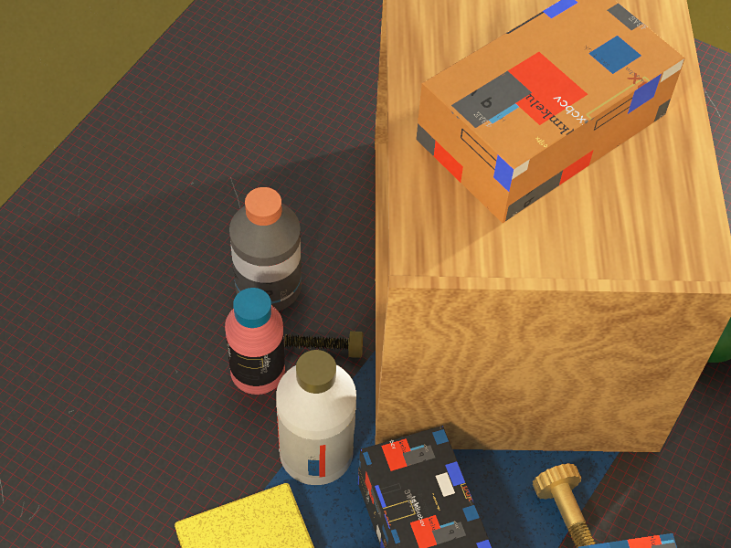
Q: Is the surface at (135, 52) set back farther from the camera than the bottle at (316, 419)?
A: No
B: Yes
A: B: Yes
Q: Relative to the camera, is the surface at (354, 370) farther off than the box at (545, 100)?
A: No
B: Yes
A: B: Yes
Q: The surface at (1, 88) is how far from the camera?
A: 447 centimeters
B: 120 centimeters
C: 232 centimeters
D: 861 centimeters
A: C: 232 centimeters
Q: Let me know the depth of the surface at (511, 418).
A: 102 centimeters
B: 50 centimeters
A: A: 102 centimeters
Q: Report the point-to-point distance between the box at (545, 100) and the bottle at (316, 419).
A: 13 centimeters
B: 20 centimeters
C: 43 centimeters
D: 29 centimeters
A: D: 29 centimeters
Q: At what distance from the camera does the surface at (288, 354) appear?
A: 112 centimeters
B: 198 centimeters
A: A: 112 centimeters
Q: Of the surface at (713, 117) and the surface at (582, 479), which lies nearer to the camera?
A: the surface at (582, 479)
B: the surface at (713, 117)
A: A: the surface at (582, 479)
